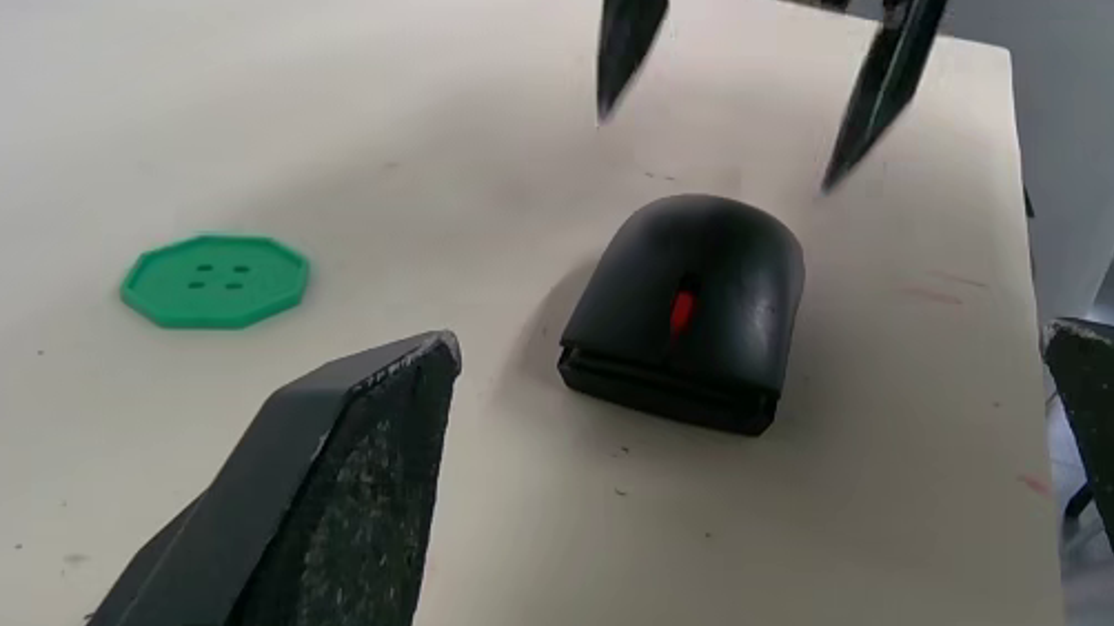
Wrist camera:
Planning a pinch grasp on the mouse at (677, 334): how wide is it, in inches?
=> 2.3 in.
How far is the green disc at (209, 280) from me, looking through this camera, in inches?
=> 9.9 in.
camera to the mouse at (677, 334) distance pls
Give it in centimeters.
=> 23.1 cm.
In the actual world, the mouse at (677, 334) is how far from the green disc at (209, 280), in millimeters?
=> 138 mm.
